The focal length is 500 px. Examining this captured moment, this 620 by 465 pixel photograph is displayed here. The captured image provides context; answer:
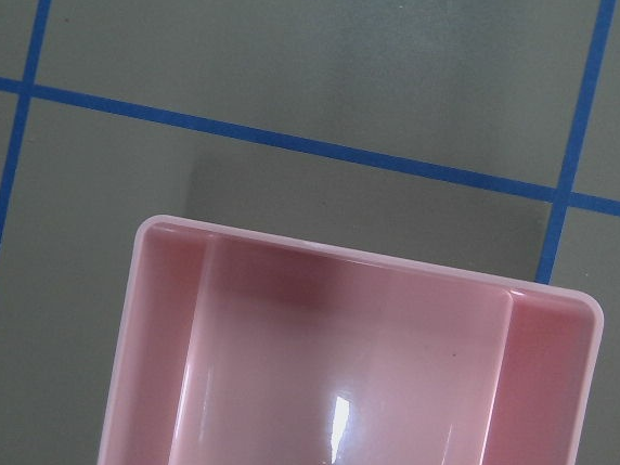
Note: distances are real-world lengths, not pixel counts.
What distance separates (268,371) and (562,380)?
19.2cm

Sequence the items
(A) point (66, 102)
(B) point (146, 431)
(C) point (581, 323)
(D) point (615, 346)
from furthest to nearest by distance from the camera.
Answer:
(A) point (66, 102) → (D) point (615, 346) → (B) point (146, 431) → (C) point (581, 323)

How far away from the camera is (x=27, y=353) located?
384 mm

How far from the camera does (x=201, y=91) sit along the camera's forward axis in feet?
1.22

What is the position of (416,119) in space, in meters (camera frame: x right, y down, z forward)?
(0.076, -0.080, 0.358)

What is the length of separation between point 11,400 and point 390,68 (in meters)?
0.38

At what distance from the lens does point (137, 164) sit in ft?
1.23

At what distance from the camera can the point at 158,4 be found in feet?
1.23

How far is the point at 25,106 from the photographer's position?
38.3 centimetres

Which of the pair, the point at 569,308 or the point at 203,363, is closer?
the point at 569,308

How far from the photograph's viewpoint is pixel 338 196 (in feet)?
1.19

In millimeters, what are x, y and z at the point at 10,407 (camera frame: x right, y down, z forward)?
(-234, 136, 385)

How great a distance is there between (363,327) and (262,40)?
221 mm

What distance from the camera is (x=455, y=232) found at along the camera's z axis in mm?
356

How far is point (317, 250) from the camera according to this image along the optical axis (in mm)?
263

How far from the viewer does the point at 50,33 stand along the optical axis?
38.1cm

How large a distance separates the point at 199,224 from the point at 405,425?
0.21 m

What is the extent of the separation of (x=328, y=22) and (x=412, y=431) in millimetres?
299

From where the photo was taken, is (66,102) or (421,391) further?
(66,102)

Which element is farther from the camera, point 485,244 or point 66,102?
point 66,102

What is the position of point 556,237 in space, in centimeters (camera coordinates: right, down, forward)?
(17.1, 0.4, 35.1)

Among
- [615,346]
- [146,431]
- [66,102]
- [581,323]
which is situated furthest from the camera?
[66,102]

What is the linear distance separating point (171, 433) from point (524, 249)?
28.5cm
